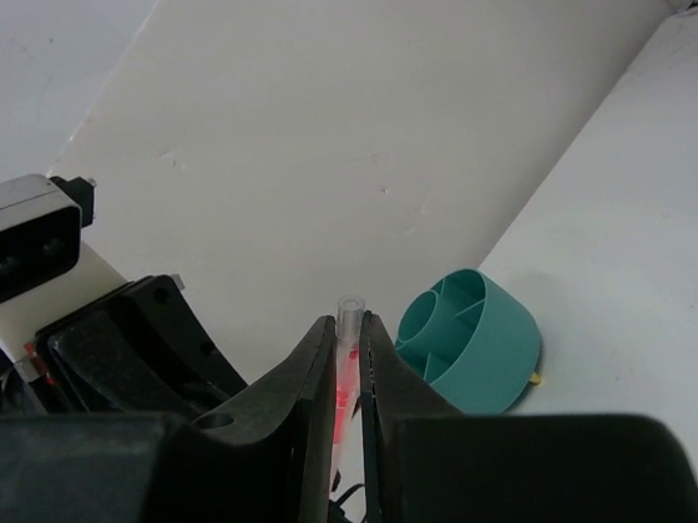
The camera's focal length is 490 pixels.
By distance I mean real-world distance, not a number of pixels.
**Question:** Can you measure the point at (82, 184) to the point at (223, 86)? Answer in a sentence.
**Answer:** I'd say 48.0 centimeters.

**Question:** How far from the camera would you say the point at (183, 106) is? Tell me briefly.
**Answer:** Depth: 65.1 centimeters.

**Question:** whats closer to the camera the point at (223, 86) or the point at (582, 390)
Tell me briefly.
**Answer:** The point at (582, 390), by the look of it.

**Question:** Say how far the point at (500, 127) is from the point at (66, 147). Tell me briefly.
**Answer:** ~58.7 centimeters

**Question:** Which one is deeper in the image, the point at (82, 184) or the point at (500, 127)? Answer in a sentence.
**Answer:** The more distant is the point at (500, 127).

**Question:** Distance of the point at (191, 265) relative to the point at (582, 390)? Tell me briefly.
**Answer:** About 52.0 centimeters apart.

**Question:** does the point at (66, 147) exceed 30 centimeters in distance from the camera
**Answer:** Yep

**Question:** Need depth of the point at (191, 265) from the camera. Tell me briefly.
**Answer:** About 70.0 centimeters.

